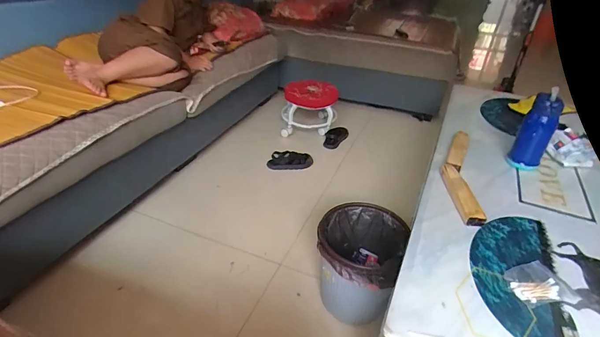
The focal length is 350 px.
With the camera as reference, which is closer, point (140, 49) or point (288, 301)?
point (288, 301)

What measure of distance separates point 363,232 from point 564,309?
1.763ft

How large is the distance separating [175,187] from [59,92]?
1.831 feet

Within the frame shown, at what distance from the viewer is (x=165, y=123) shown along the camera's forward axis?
1271 millimetres

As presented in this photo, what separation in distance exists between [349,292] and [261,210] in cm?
64.3

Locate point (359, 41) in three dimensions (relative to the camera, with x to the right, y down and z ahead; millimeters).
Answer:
(362, -771, 2118)

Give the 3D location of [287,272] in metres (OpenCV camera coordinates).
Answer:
(-0.039, 0.338, 1.130)

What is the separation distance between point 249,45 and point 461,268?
1516 mm

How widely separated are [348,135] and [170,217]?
101.5 centimetres

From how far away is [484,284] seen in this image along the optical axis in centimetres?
64.9

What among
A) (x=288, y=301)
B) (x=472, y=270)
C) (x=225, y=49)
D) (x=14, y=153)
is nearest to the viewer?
(x=472, y=270)

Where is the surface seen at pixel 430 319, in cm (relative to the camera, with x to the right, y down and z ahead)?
(21.4, 24.8, 57.3)

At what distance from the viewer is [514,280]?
0.642m

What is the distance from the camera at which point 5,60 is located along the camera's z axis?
1.473m

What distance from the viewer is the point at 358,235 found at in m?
1.083

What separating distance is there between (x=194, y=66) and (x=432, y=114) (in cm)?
152.1

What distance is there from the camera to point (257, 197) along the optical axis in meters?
1.584

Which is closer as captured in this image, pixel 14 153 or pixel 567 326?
pixel 567 326

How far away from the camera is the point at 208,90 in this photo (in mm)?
1425

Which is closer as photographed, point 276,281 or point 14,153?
point 14,153

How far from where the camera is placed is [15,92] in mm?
1197

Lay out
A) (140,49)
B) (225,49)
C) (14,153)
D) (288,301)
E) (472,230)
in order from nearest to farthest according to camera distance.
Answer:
1. (472,230)
2. (14,153)
3. (288,301)
4. (140,49)
5. (225,49)

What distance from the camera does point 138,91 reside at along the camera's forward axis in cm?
122.9
